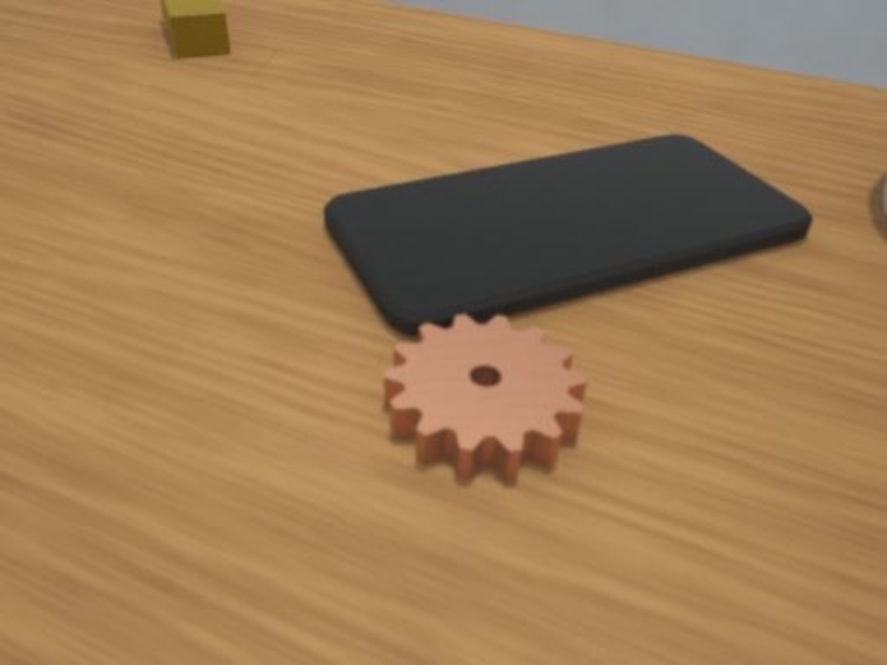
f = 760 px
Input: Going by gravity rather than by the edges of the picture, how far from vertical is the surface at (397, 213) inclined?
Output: About 90 degrees
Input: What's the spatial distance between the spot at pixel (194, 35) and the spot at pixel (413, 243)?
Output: About 21 cm
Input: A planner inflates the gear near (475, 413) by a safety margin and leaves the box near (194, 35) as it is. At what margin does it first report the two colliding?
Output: About 25 cm
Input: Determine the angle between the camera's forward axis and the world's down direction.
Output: About 51 degrees
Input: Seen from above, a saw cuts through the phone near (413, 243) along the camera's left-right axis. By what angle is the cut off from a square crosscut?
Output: About 63 degrees
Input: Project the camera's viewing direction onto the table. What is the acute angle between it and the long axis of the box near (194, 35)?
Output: About 23 degrees
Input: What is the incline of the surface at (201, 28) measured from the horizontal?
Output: About 90 degrees
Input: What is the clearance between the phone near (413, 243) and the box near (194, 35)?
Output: About 17 cm
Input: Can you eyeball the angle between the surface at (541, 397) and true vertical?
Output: About 90 degrees
